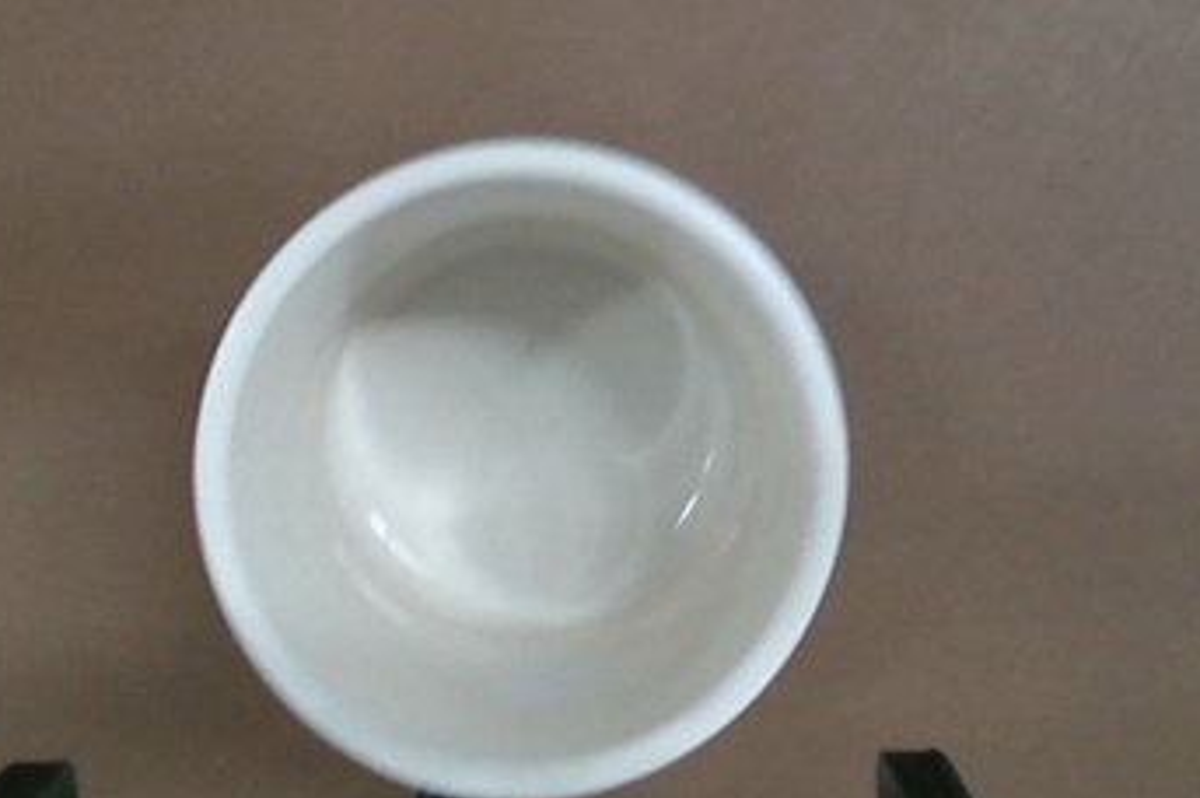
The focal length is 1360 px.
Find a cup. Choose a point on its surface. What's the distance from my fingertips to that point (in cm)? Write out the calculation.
Where the fingertips would meet: at (485, 775), depth ≈ 16.4 cm
Cup: at (523, 425), depth ≈ 25.9 cm
Forward = object depth - fingertip depth = 25.9 - 16.4 = 9.5 cm
Right of the fingertips ≈ 0.1 cm
Down from the fingertips ≈ -3.3 cm
Straight-line distance = sqrt(forward^2 + right^2 + down^2) = sqrt(9.5^2 + 0.1^2 + (-3.3)^2) = 10.1 cm
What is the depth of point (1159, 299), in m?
0.280
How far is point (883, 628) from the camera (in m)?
0.278
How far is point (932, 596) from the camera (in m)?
0.278
